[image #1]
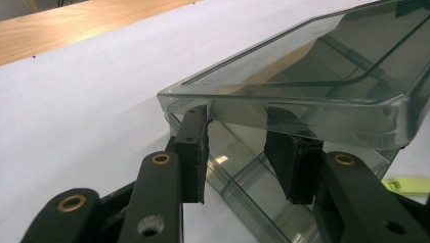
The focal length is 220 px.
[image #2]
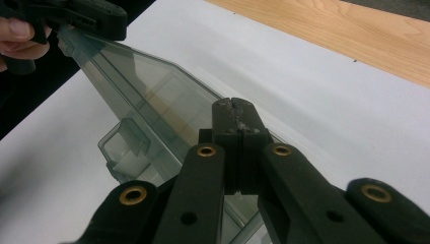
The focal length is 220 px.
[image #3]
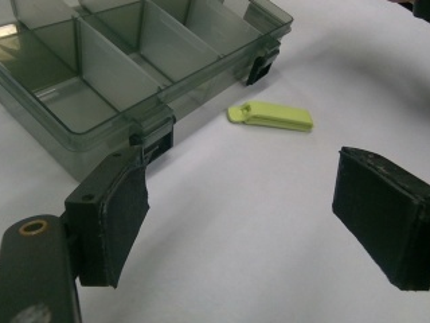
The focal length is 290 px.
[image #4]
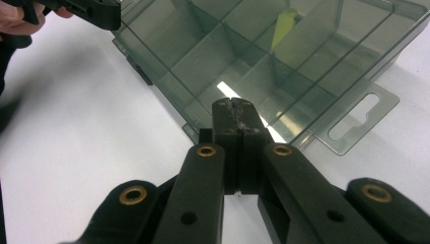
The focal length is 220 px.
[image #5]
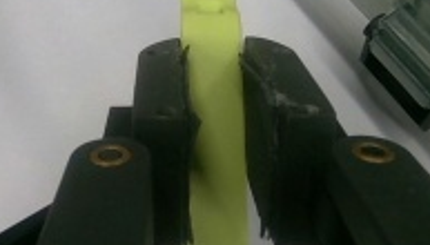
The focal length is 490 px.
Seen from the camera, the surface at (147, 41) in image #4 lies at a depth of 18.7cm.
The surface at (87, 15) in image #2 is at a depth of 17.6cm.
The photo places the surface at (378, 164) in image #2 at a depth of 19.8cm.
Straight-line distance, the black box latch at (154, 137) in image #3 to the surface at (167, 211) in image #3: 3.8cm.
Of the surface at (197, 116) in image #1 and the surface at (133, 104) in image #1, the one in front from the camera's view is the surface at (197, 116) in image #1.
